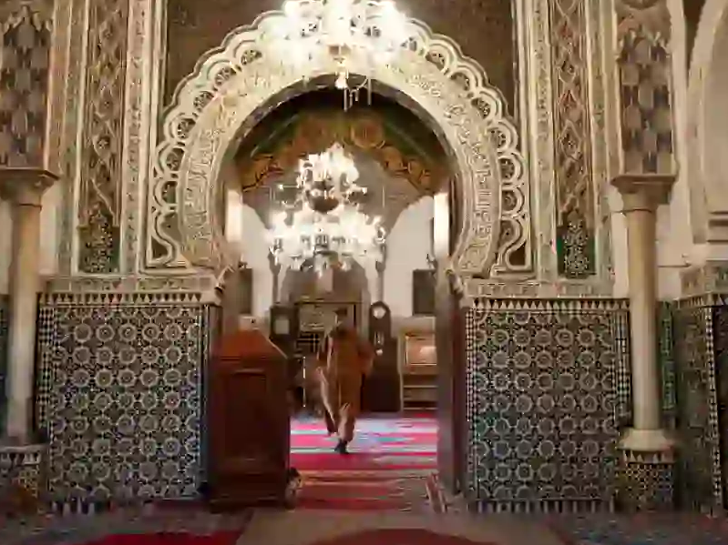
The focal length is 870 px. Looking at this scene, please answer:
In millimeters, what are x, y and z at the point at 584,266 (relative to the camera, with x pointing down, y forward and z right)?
(-33, 4428, 1126)

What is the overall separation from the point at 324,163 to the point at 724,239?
4.41 metres

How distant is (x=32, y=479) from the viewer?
4.06 meters

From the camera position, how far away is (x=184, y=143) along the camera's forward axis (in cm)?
449

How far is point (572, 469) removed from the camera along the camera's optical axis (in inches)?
168

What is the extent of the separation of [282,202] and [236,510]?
6762mm

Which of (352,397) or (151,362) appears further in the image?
(352,397)

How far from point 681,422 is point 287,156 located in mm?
2635

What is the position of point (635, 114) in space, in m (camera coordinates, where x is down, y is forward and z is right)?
(-0.77, 4.23, 1.33)

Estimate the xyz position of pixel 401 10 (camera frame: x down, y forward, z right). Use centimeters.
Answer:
(-141, 466, 20)

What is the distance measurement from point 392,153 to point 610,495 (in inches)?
89.6

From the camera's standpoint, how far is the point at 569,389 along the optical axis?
4.31 m

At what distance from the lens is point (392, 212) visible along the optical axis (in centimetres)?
1234

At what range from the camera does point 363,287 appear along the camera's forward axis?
39.6 feet

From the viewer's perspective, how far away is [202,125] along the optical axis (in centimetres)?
450

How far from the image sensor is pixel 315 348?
38.3ft

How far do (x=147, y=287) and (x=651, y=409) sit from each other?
2541mm

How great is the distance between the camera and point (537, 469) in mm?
4278

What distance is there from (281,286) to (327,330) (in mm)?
1063

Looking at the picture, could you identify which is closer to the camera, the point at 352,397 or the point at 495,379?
the point at 495,379
